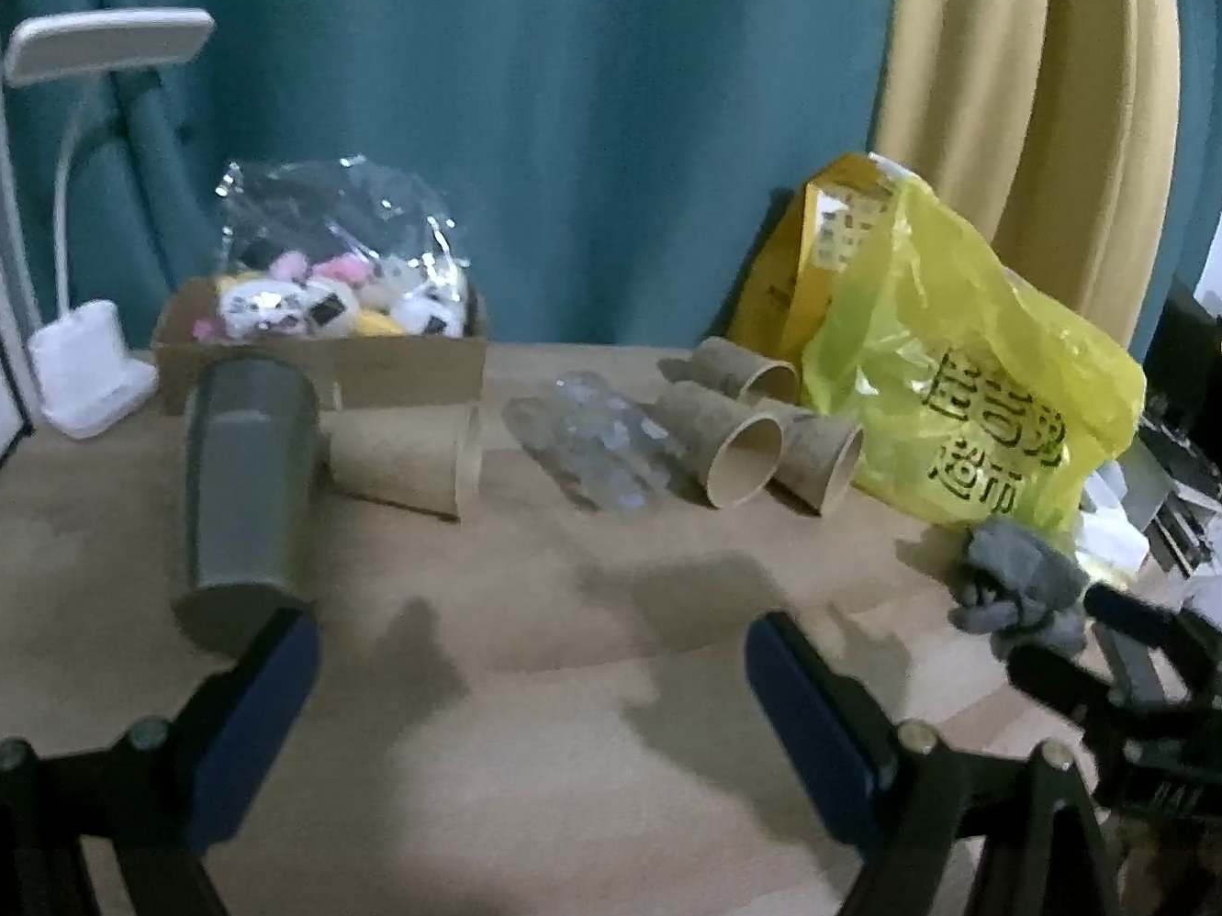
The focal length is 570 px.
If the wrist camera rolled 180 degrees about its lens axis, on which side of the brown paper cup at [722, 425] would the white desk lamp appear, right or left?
right

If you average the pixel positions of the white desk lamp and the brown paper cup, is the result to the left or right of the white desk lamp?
right

